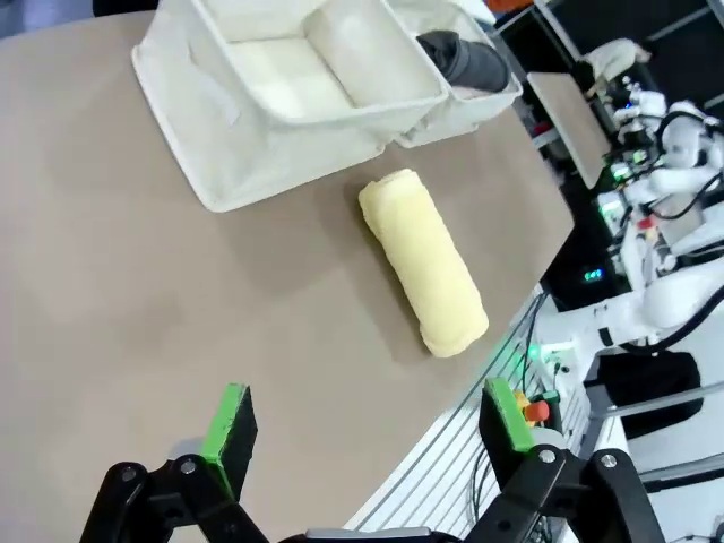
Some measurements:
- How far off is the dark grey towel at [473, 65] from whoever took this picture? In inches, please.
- The depth is 20.7 inches.
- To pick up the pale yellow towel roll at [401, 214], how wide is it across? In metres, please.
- That'd be about 0.071 metres.
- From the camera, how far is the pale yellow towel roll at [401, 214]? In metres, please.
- Approximately 0.435 metres.
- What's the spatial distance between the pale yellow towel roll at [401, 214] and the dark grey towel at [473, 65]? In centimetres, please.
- Around 28.4 centimetres.
